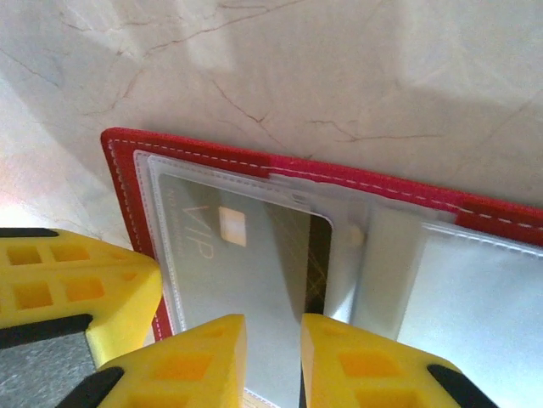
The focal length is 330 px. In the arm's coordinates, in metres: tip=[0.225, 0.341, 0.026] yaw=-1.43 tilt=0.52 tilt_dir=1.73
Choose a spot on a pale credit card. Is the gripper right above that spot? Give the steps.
Pale credit card: pixel (246, 263)
Spot straight below the gripper: (287, 310)
Error right in the picture ≈ -0.014 m
Error up in the picture ≈ 0.012 m
Picture right, in the arm's axes = (cos(yaw), sin(yaw)) = (cos(-1.43), sin(-1.43)) = (0.140, -0.990)
Picture up, in the arm's axes = (-sin(yaw), cos(yaw)) = (0.990, 0.140)
Move = error right × picture right + error up × picture up = -0.014 × (0.140, -0.990) + 0.012 × (0.990, 0.140) = (0.010, 0.016) m
New position = tip + move = (0.225, 0.341) + (0.010, 0.016) = (0.235, 0.357) m
Distance to move = √(0.010² + 0.016²) = 0.019 m
Lined up (within 0.02 m)? 0.019 < 0.02, so yes
